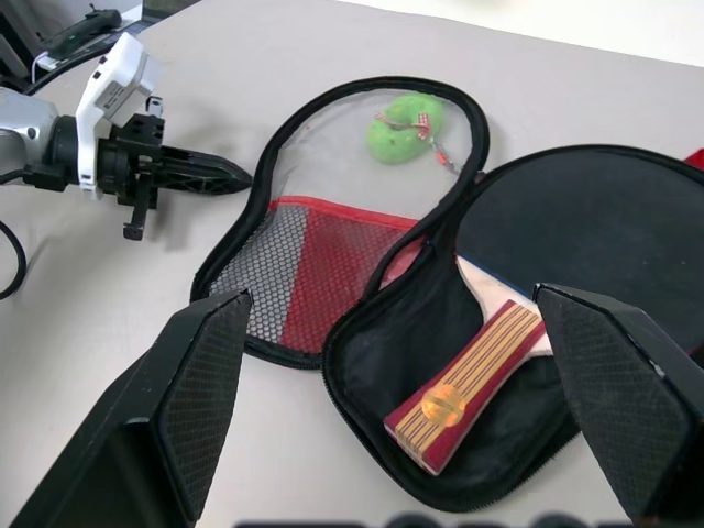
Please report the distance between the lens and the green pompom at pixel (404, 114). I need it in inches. 14.9 inches from the camera.
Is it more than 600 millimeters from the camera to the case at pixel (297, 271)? no
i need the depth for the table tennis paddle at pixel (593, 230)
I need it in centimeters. Its depth is about 27.3 centimeters.
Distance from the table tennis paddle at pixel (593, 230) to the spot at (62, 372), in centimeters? Approximately 35.8 centimeters.
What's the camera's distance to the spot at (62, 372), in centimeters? It's roughly 28.6 centimeters from the lens.
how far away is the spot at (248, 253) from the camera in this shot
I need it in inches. The spot at (248, 253) sits about 12.2 inches away.
